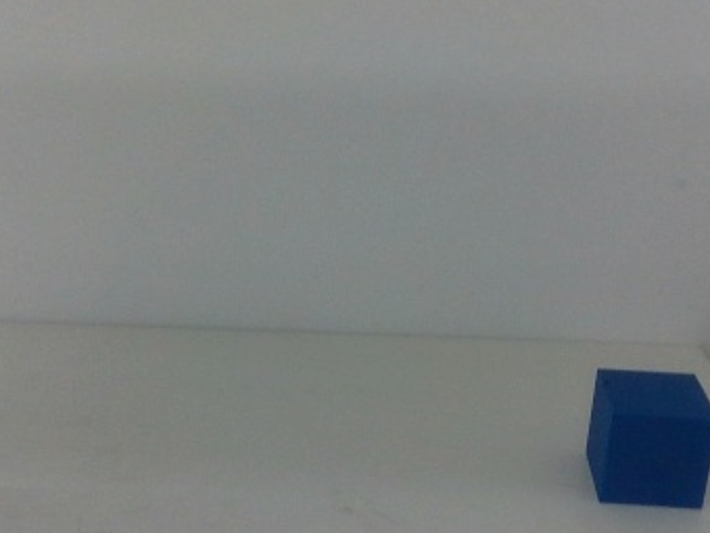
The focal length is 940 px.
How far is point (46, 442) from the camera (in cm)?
52.2
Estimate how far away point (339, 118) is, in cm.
63.4
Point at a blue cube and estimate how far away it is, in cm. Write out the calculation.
Position in the image: (652, 439)
Edge pixels: (648, 504), (657, 372)
Span in the image = sqrt((657 - 648)^2 + (504 - 372)^2) = 132 px
Actual span ≈ 7.1 cm
Distance = focal length * actual span / span in the image = 940 * 7.1 / 132 = 50.6 cm
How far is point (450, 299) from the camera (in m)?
0.685
